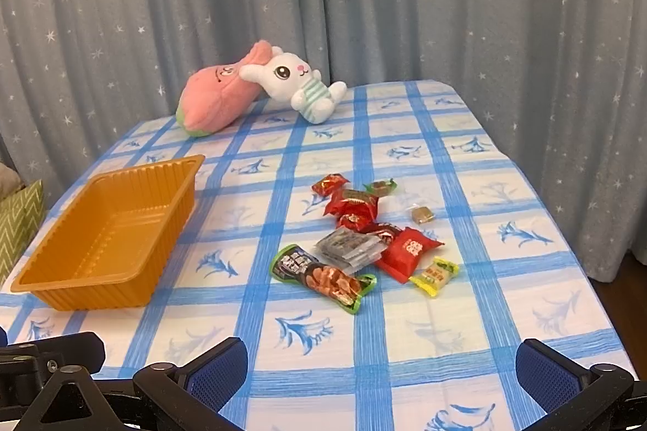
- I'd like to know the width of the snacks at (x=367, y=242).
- approximately 4.2 centimeters
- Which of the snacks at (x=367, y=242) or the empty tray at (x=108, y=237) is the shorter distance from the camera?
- the snacks
